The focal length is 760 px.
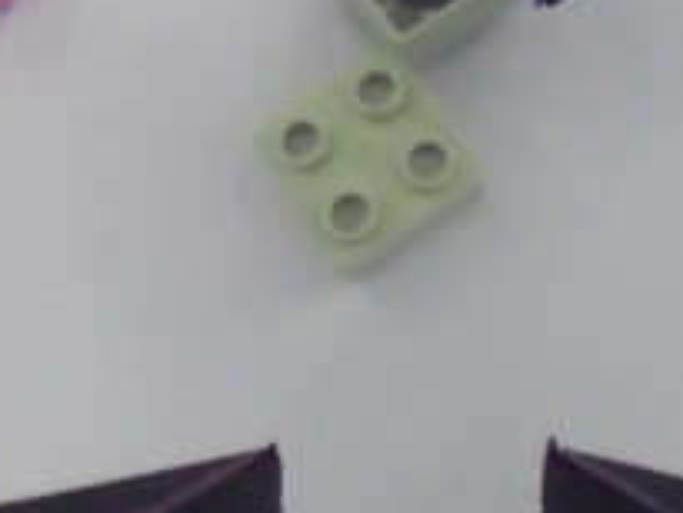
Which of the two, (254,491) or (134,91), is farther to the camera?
(134,91)

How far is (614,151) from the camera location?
0.146 m

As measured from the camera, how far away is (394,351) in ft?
0.489

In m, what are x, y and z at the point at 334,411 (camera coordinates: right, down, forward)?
(-0.002, 0.031, 0.150)

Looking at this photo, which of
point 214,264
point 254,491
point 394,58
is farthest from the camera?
point 214,264

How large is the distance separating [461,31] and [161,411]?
101mm

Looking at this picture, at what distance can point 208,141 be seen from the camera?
6.28 inches

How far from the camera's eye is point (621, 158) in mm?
146

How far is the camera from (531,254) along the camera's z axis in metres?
0.147

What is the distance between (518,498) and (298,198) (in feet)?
0.239

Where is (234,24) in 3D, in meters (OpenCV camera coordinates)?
(-0.024, -0.051, 0.162)

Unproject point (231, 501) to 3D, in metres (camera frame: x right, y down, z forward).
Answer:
(-0.014, 0.031, 0.091)

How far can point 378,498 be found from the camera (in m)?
0.146

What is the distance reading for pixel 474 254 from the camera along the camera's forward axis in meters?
0.149

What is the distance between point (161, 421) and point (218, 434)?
1.3cm

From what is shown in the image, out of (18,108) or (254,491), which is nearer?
(254,491)

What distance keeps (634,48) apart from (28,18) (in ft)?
0.469

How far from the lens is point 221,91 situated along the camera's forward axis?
0.526 feet

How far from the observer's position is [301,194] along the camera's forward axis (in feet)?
0.440

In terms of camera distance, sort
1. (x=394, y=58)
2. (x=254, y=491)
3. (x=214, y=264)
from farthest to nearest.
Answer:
(x=214, y=264), (x=394, y=58), (x=254, y=491)

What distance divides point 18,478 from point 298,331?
0.076 meters

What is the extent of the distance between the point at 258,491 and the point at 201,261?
0.215ft
